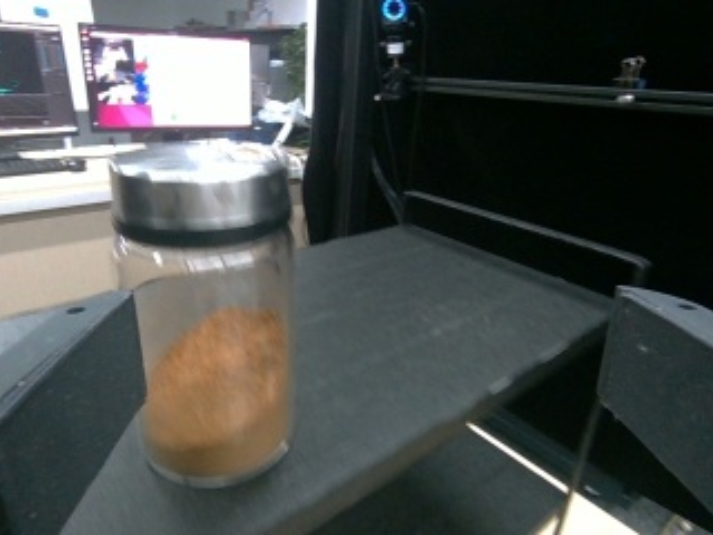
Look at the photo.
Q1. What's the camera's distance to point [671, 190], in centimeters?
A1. 100.8

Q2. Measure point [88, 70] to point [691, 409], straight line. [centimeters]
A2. 200.1

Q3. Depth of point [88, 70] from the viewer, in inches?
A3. 65.1

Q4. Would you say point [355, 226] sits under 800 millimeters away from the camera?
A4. No.

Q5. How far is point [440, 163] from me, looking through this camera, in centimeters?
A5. 141.7

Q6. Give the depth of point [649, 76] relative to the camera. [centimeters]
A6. 99.6

